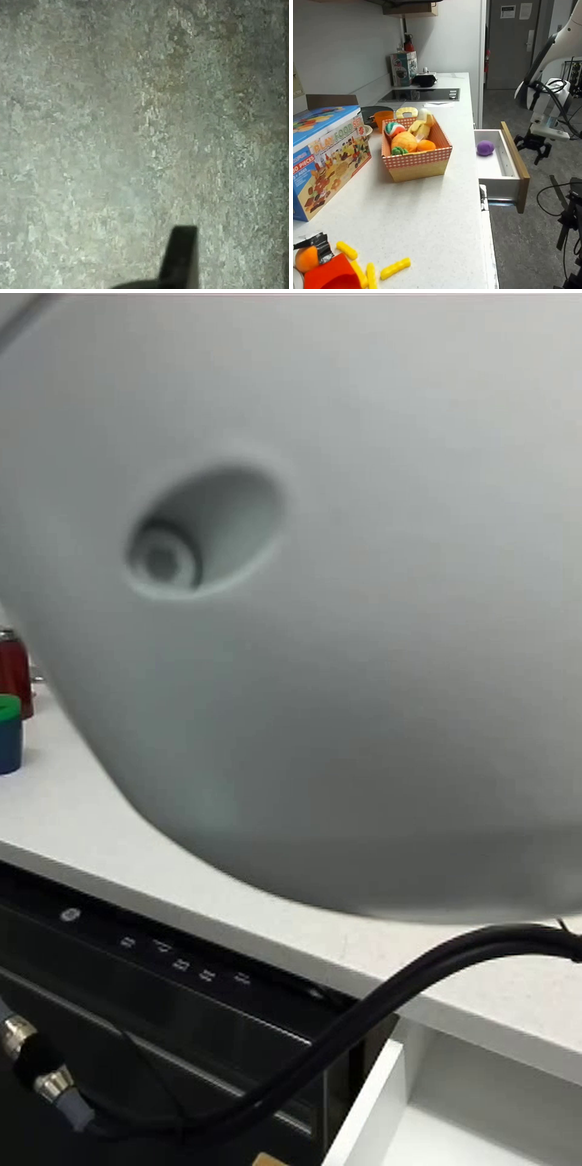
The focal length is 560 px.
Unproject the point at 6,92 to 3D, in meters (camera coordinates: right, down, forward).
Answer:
(-0.193, -0.073, 0.857)

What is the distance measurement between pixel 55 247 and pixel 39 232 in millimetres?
33

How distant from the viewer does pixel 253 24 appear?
0.875 m

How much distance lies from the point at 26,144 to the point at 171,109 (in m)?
0.219

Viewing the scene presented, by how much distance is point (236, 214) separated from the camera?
0.910m

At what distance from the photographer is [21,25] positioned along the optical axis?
2.773 feet

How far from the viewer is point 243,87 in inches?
34.88

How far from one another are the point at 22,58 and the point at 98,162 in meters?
0.183

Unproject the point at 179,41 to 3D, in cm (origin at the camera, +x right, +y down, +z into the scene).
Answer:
(5.5, -15.5, 86.6)

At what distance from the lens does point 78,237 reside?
35.06 inches

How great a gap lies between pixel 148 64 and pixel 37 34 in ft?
0.531

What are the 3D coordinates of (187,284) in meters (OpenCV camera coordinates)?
(0.010, 0.032, 0.128)

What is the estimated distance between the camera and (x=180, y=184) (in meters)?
0.895

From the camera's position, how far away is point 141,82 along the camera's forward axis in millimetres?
869

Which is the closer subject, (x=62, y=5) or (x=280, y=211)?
(x=62, y=5)

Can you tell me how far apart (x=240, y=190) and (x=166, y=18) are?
29.4 cm

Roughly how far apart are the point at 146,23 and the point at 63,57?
0.428ft

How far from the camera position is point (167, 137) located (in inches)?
34.80

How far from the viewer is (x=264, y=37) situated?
34.64 inches
